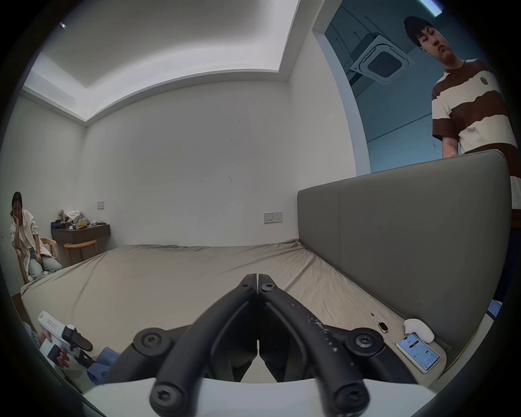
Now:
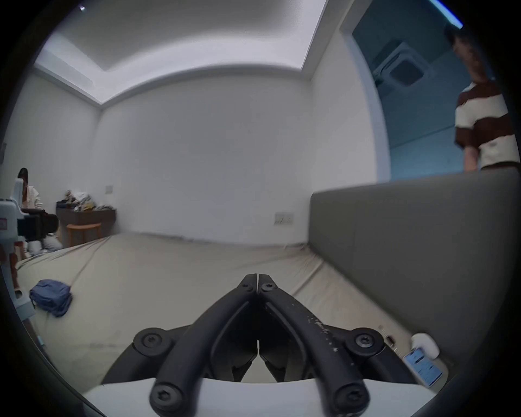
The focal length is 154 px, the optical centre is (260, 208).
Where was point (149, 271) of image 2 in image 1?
[149, 281]
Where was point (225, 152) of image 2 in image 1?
[209, 159]
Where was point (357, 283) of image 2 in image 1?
[347, 274]
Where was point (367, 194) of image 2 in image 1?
[347, 188]
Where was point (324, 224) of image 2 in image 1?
[311, 220]
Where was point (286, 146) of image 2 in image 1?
[269, 147]
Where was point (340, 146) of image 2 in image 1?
[321, 143]
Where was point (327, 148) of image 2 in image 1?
[309, 145]
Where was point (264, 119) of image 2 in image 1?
[245, 122]
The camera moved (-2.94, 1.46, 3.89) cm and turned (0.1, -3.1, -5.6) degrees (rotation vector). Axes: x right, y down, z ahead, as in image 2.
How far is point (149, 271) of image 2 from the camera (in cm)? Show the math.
In image 1: (149, 281)
Lens distortion: too large to triangulate
Estimated depth: about 65.5 cm
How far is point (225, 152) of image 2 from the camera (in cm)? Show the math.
In image 1: (209, 159)
Lens distortion: small
Without the rotation = (209, 159) rotated by (-0.1, 3.1, 5.6) degrees = (223, 156)
Disparity in y = 156 - 152 = 4 px, too small to triangulate
Estimated depth: about 139.0 cm
